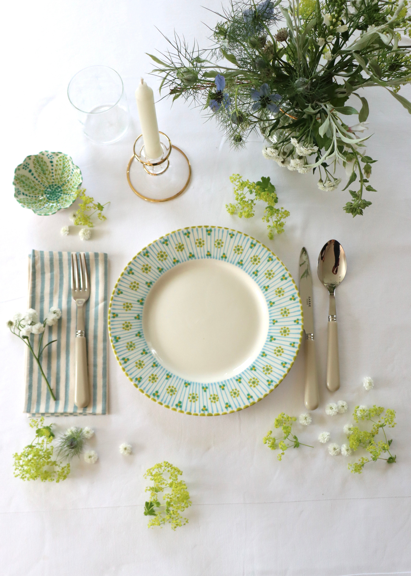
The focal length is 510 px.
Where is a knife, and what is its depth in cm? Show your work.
Pixel: (309, 332)
Edge pixels: (303, 247), (312, 409)
Apparent span = sqrt((312 - 303)**2 + (409 - 247)**2) = 162 px
Actual span ~ 22.2 cm
Depth = focal length * actual span / apparent span = 510 * 22.2 / 162 = 69.9 cm
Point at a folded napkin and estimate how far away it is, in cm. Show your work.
Pixel: (64, 332)
Edge pixels: (64, 415), (68, 252)
Apparent span = sqrt((68 - 64)**2 + (415 - 252)**2) = 163 px
Actual span ~ 22.7 cm
Depth = focal length * actual span / apparent span = 510 * 22.7 / 163 = 71.0 cm
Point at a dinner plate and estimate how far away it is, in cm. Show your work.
Pixel: (205, 321)
Edge pixels: (109, 315), (302, 326)
Apparent span = sqrt((302 - 109)**2 + (326 - 315)**2) = 193 px
Actual span ~ 26.7 cm
Depth = focal length * actual span / apparent span = 510 * 26.7 / 193 = 70.6 cm
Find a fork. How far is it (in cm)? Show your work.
Pixel: (79, 333)
Edge pixels: (79, 255), (82, 407)
Apparent span = sqrt((82 - 79)**2 + (407 - 255)**2) = 152 px
Actual span ~ 21.1 cm
Depth = focal length * actual span / apparent span = 510 * 21.1 / 152 = 70.8 cm
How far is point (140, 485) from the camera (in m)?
0.684
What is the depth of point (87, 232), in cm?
73.4
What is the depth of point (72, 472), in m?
0.685
